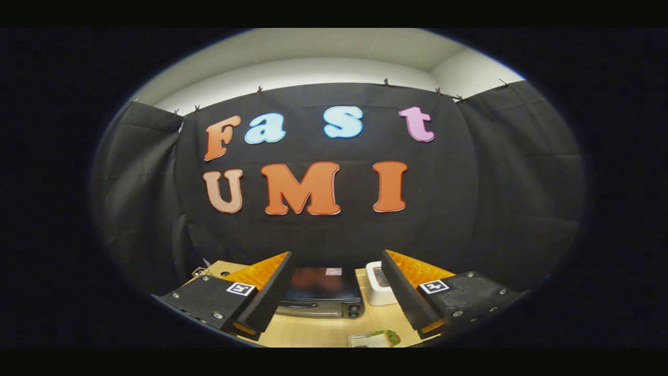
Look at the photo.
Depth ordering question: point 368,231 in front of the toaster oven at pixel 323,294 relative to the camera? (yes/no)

No

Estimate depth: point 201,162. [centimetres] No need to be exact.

In camera coordinates, point 201,162 has a depth of 83 centimetres.

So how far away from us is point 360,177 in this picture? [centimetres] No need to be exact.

Seen from the camera, point 360,177 lies at a depth of 82 centimetres.

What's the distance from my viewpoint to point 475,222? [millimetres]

Along the camera's viewing axis, point 475,222 is 802 millimetres out.

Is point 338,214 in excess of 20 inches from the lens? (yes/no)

Yes

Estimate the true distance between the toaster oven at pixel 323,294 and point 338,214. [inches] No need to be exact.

The segment joining the toaster oven at pixel 323,294 and point 338,214 has a length of 18 inches.

